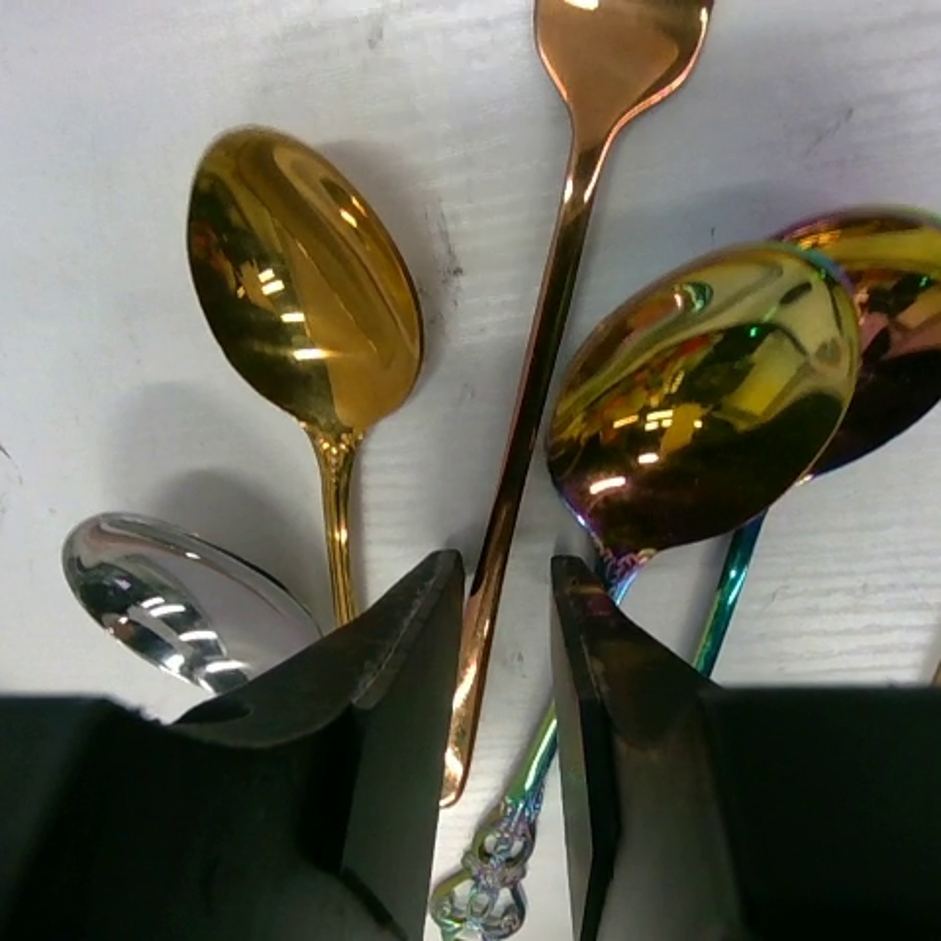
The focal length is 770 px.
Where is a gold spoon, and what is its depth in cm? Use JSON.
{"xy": [308, 298], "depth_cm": 10.7}
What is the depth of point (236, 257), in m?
0.106
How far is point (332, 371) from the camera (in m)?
0.118
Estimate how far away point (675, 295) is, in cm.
10.3
